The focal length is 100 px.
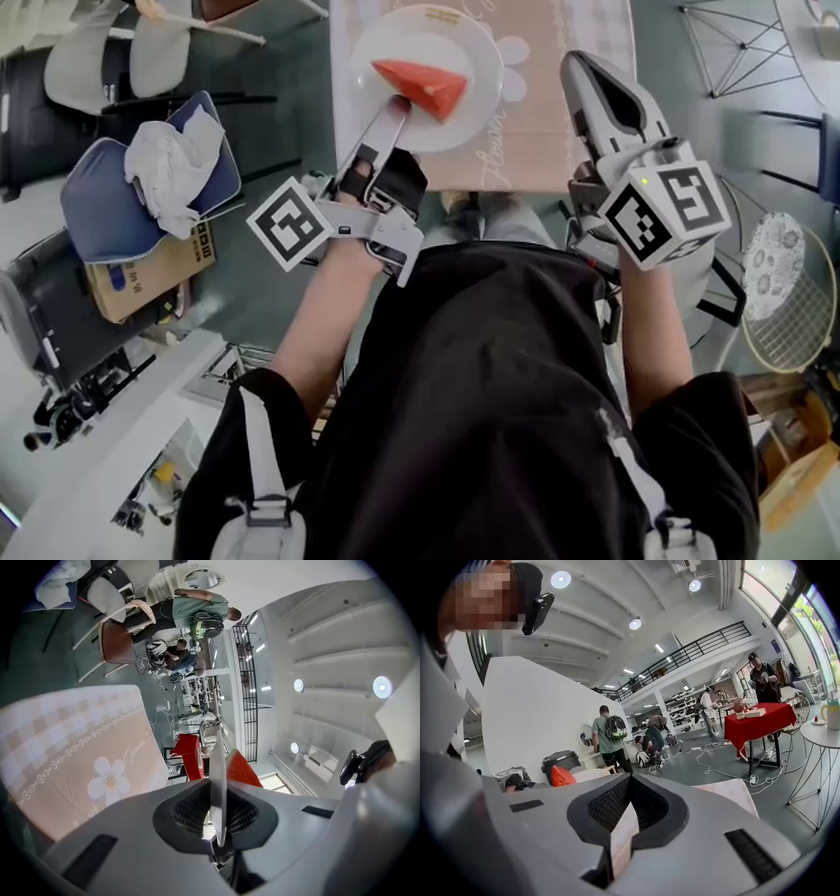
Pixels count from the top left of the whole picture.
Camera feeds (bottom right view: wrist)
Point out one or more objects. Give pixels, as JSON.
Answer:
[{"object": "red-clothed table", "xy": [761, 724]}]

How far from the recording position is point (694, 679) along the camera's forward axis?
421.0 centimetres

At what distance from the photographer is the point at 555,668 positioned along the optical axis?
15.746 feet

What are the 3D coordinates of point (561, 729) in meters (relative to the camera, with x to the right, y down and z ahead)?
(-1.569, 0.133, 1.940)

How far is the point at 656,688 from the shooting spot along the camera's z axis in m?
4.659

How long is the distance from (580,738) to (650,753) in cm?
187.4

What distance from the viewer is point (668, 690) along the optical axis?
16.626ft

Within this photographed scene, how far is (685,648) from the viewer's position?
360.0cm

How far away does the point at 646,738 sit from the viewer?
260.4 cm

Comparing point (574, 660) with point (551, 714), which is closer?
point (551, 714)

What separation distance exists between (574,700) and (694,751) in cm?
334.9

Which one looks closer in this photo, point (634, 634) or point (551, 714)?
point (551, 714)

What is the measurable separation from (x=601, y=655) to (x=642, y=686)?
3.452 meters

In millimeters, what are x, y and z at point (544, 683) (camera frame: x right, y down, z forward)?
(-2111, -970, 1835)

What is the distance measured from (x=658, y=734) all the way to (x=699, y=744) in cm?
122.4

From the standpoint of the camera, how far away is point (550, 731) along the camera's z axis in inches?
68.54

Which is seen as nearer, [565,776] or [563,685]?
[565,776]

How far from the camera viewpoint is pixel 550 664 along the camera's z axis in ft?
14.253
